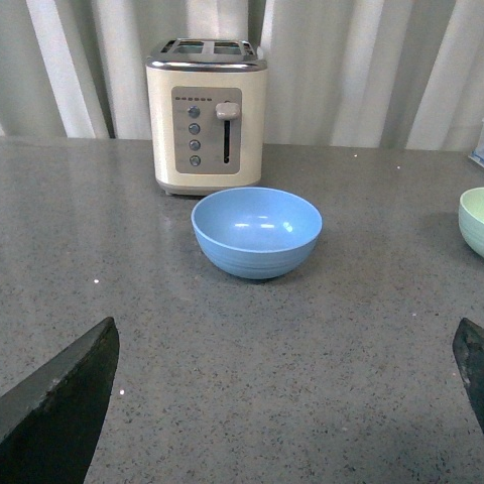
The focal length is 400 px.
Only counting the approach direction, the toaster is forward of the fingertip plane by forty-four centimetres.
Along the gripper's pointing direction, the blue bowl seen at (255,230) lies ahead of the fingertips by thirty-five centimetres.
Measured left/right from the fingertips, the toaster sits five centimetres to the left.
